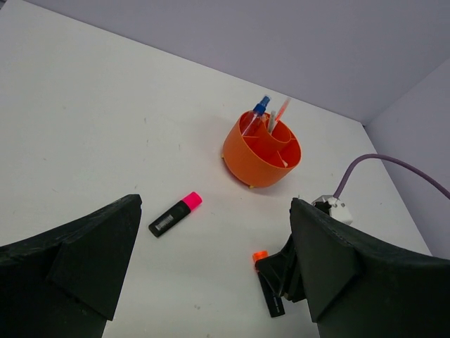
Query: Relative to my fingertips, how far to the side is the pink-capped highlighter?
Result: 6.7 cm left
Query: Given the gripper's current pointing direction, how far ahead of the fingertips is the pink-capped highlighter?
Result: 16.0 cm
